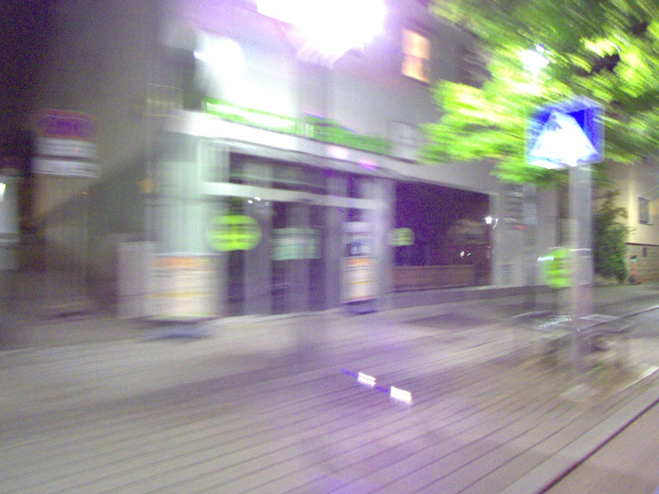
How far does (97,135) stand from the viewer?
36.7 feet

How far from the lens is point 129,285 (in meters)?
7.18

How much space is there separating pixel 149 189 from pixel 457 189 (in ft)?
30.0

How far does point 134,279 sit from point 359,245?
4528 millimetres

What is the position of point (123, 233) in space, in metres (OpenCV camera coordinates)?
(-3.60, -0.23, 7.76)

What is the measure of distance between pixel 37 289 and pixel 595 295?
565 inches

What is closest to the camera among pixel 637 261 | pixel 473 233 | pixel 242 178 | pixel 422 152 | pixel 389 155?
pixel 422 152

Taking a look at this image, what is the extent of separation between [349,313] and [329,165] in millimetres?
3013

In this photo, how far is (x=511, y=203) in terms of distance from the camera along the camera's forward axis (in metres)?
12.9

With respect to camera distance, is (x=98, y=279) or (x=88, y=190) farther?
(x=88, y=190)

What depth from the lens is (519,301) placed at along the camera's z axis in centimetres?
1108

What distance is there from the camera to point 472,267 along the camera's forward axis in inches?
467

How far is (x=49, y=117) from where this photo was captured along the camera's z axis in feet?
20.8

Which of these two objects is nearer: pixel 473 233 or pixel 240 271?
pixel 473 233

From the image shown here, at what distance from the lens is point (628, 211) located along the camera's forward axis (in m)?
17.1

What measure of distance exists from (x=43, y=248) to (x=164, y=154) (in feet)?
36.8

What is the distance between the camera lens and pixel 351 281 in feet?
29.4

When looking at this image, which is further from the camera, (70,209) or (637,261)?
(637,261)

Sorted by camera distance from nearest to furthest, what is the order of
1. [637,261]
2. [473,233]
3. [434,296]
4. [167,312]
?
[167,312], [434,296], [473,233], [637,261]

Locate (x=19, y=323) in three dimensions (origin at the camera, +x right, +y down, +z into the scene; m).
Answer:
(-4.42, 1.06, 6.37)

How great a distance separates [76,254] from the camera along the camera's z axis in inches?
528

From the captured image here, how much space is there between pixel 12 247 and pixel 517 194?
55.3ft

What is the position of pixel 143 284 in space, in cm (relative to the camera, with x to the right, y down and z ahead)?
(-303, 60, 719)
